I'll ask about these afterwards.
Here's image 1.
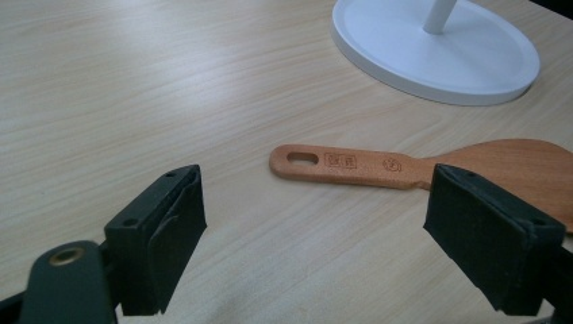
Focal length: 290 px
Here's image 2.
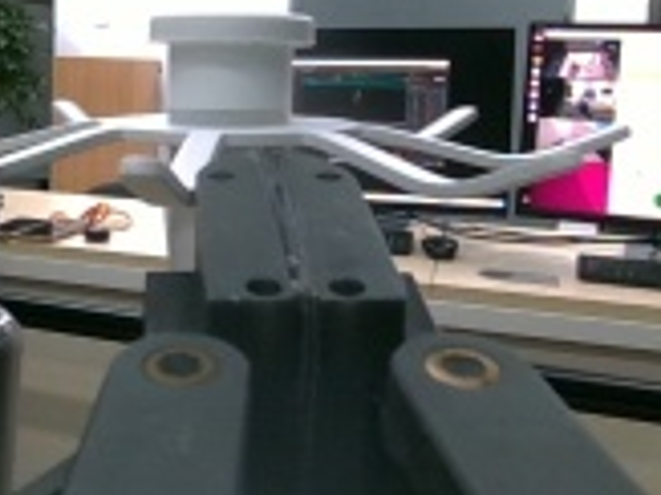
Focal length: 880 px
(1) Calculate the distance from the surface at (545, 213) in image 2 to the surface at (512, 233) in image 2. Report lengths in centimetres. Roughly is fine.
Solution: 15
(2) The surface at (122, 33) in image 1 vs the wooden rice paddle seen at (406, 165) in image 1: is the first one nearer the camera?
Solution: no
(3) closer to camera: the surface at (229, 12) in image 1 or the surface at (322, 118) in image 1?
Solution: surface at (322, 118) in image 1
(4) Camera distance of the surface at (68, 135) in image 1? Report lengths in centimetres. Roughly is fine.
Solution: 19
